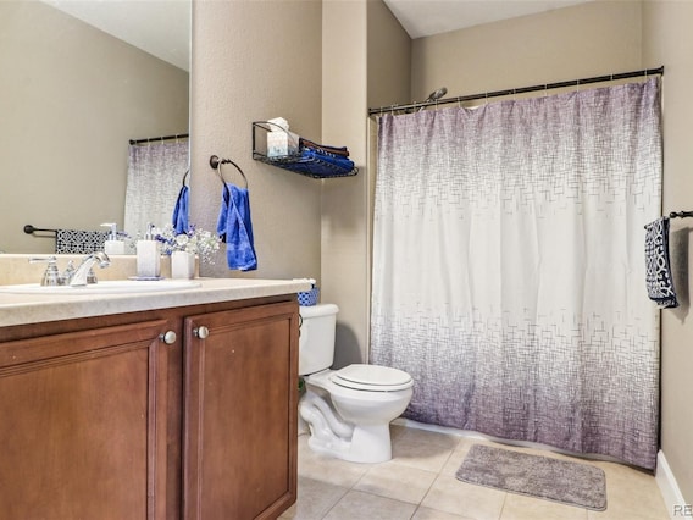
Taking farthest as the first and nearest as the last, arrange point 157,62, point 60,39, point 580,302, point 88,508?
point 580,302 > point 157,62 > point 60,39 > point 88,508

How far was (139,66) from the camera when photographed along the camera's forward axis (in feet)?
5.76

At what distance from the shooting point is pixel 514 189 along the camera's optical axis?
237 centimetres

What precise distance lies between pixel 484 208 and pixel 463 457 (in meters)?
1.28

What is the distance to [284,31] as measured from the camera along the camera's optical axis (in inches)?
97.0

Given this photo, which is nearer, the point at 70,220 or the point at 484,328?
the point at 70,220

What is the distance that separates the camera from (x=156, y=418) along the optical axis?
3.67 feet

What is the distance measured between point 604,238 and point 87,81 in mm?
2257

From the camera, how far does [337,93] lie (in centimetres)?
277

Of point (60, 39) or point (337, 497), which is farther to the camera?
point (337, 497)

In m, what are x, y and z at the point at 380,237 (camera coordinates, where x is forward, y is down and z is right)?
(2.68, -0.13, 0.20)

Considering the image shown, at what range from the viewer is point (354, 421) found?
7.34 ft

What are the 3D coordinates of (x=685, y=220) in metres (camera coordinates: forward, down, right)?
(1.64, -0.14, 1.23)

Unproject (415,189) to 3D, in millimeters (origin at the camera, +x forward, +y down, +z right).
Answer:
(2592, -397, 392)

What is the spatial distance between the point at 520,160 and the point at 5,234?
2.18m

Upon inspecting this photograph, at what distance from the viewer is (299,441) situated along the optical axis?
2451mm

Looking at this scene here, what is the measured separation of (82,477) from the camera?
38.2 inches

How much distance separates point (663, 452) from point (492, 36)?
2664 mm

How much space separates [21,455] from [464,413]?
2098mm

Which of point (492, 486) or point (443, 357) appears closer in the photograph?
point (492, 486)

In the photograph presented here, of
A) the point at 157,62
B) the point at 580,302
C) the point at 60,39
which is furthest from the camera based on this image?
the point at 580,302

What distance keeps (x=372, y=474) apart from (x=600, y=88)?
84.3 inches

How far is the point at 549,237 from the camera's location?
7.54ft
